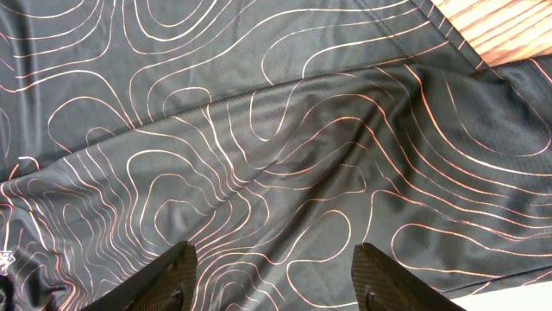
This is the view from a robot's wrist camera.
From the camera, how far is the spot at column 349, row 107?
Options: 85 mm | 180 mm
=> 180 mm
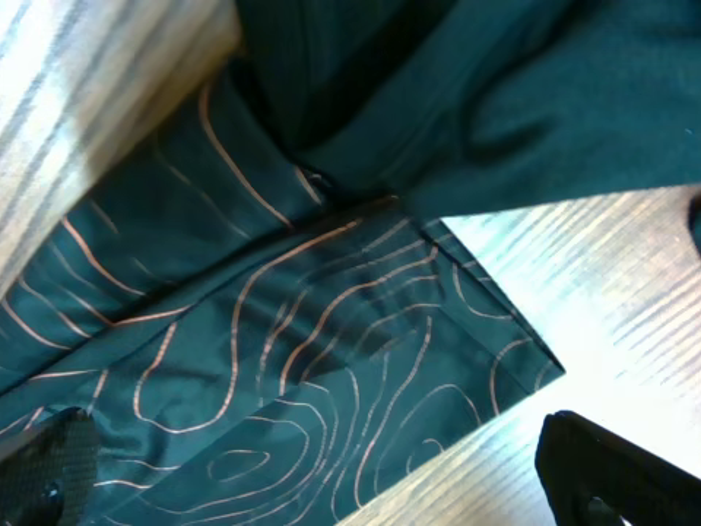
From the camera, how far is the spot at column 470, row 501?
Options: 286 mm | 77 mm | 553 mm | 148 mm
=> 286 mm
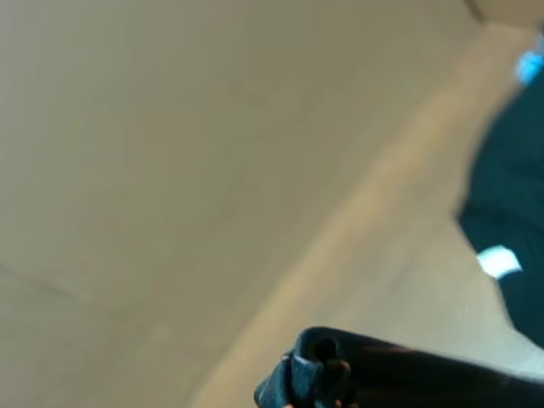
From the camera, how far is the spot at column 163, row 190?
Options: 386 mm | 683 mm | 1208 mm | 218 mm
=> 683 mm
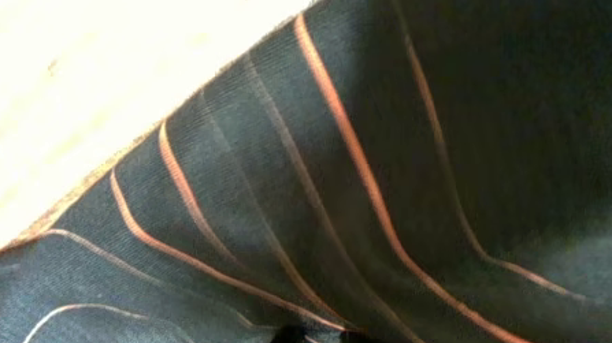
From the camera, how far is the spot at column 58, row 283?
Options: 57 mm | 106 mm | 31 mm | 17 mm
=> 106 mm
